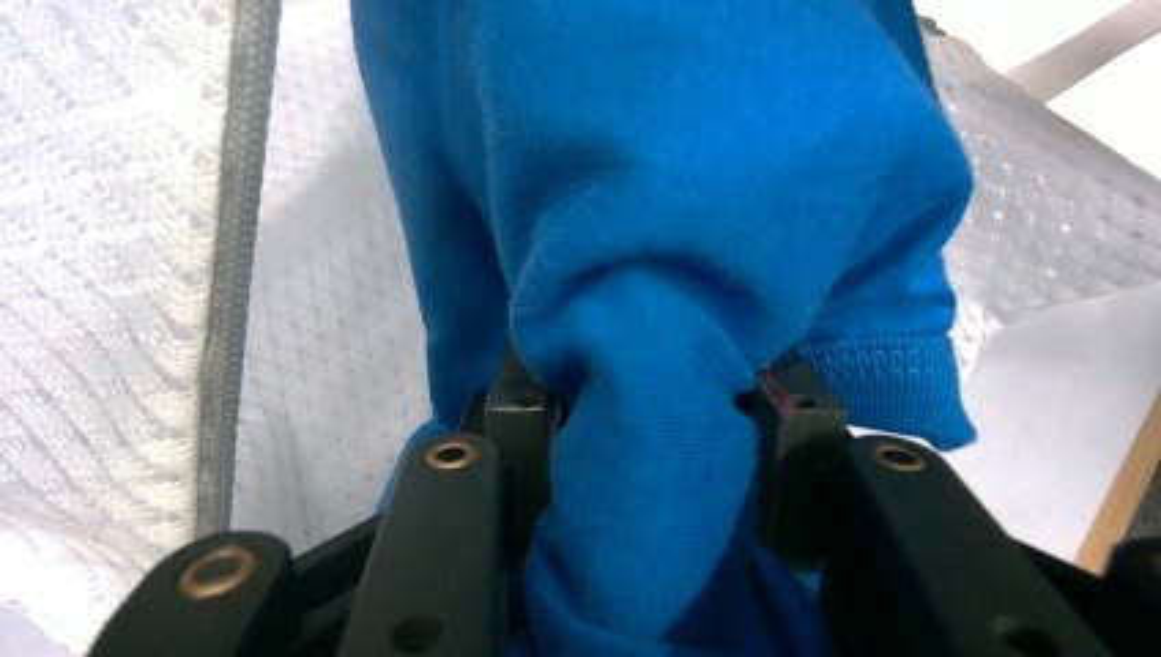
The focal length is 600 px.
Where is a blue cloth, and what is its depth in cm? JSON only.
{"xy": [683, 182], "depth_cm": 7.3}
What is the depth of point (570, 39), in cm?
7.4
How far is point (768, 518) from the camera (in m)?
0.079
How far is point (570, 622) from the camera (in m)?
0.068
